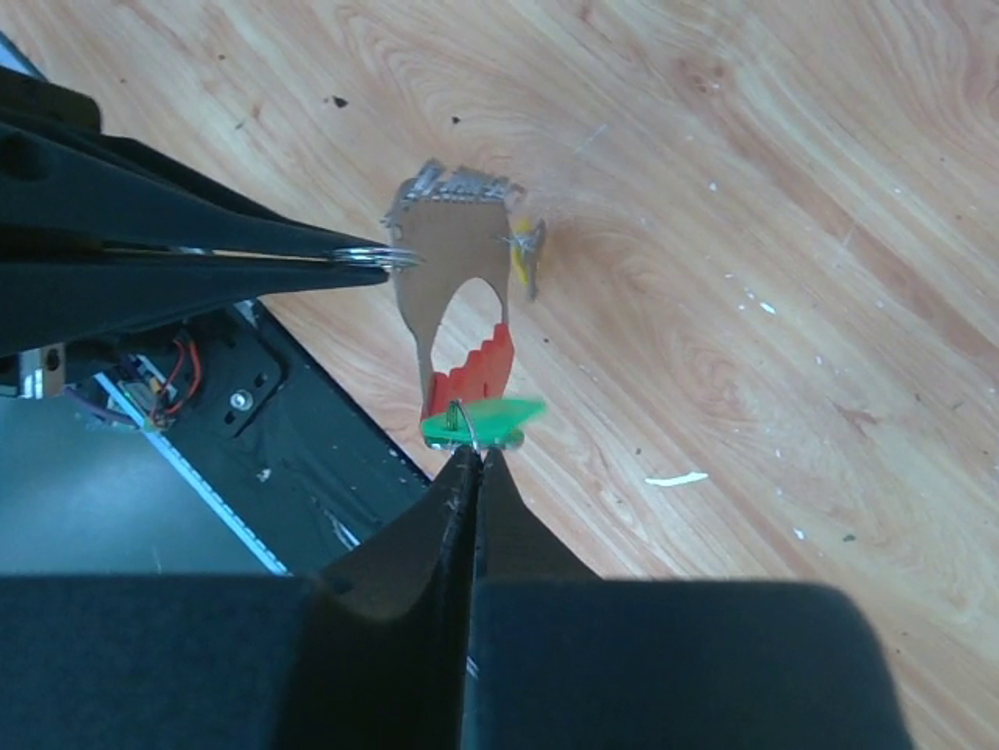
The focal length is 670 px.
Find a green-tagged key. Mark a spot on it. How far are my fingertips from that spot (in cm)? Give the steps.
Where the fingertips would meet: pixel (479, 459), depth ~ 14.9 cm
Green-tagged key: pixel (500, 414), depth ~ 16.8 cm
Forward = object depth - fingertip depth = 16.8 - 14.9 = 1.9 cm
Right of the fingertips ~ 0.5 cm
Down from the fingertips ~ -0.9 cm
Distance = sqrt(forward**2 + right**2 + down**2) = sqrt(1.9**2 + 0.5**2 + (-0.9)**2) = 2.2 cm
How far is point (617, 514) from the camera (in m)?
0.393
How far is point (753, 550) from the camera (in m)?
0.376
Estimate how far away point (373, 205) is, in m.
0.404
